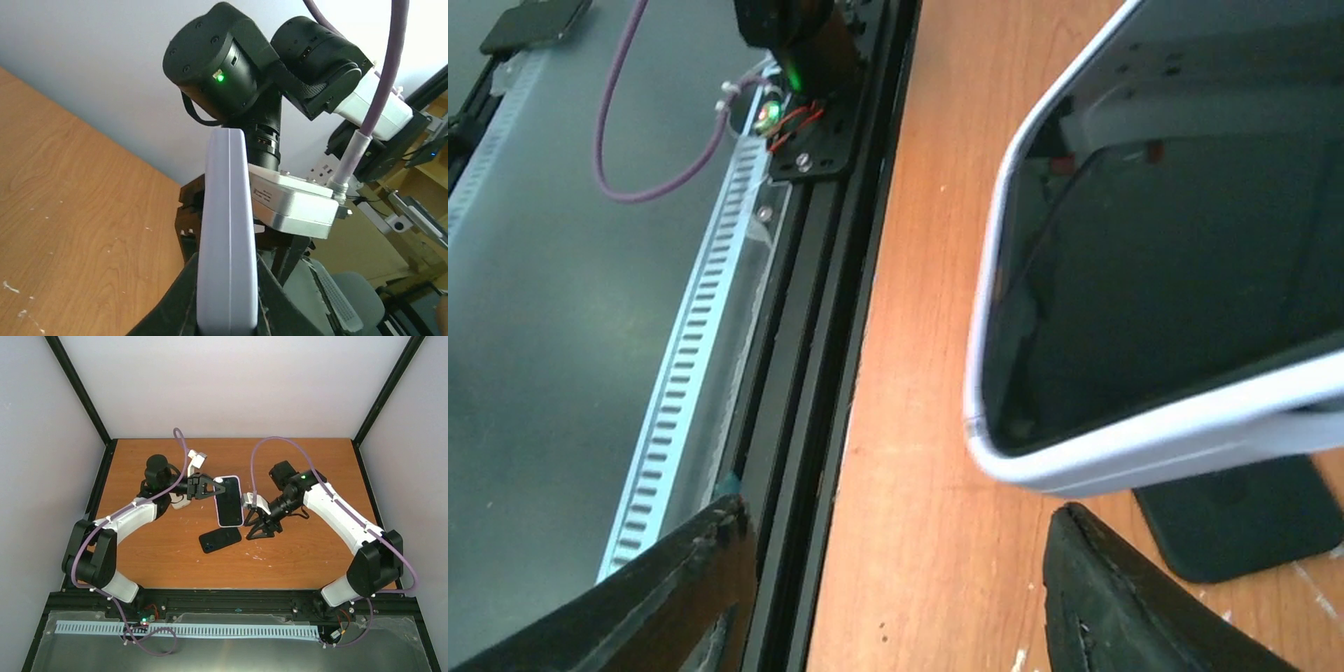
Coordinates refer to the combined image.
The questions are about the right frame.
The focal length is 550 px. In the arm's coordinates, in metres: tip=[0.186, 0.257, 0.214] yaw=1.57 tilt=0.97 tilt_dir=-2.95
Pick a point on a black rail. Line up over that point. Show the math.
Black rail: at (820, 350)
Going straight down, the gripper lands at: (1019, 574)
Offset right in the image ≈ -0.115 m
Offset up in the image ≈ 0.137 m
Image right, in the arm's axes = (cos(yaw), sin(yaw)) = (cos(1.57), sin(1.57)) = (0.001, 1.000)
Image up, in the arm's axes = (-sin(yaw), cos(yaw)) = (-1.000, 0.001)
Move = offset right × image right + offset up × image up = -0.115 × (0.001, 1.000) + 0.137 × (-1.000, 0.001) = (-0.137, -0.115) m
New position = tip + move = (0.186, 0.257) + (-0.137, -0.115) = (0.049, 0.142) m
Length of the move = √((-0.137)² + (-0.115)²) = 0.179 m
Lined up to begin with (within 0.02 m)? 0.179 ≥ 0.02, so no
